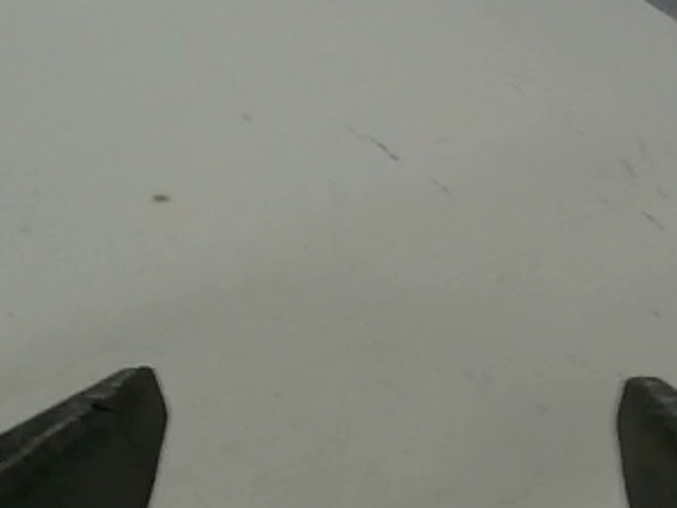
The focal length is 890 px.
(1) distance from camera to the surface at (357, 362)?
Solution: The estimated depth of the surface at (357, 362) from the camera is 330 mm.
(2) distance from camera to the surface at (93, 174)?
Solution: The estimated depth of the surface at (93, 174) from the camera is 390 mm.
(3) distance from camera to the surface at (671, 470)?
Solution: The estimated depth of the surface at (671, 470) from the camera is 115 mm.
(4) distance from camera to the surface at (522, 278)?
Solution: The estimated depth of the surface at (522, 278) from the camera is 376 mm.
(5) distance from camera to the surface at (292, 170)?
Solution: The estimated depth of the surface at (292, 170) from the camera is 410 mm.
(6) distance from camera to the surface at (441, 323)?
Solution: The estimated depth of the surface at (441, 323) from the camera is 350 mm.
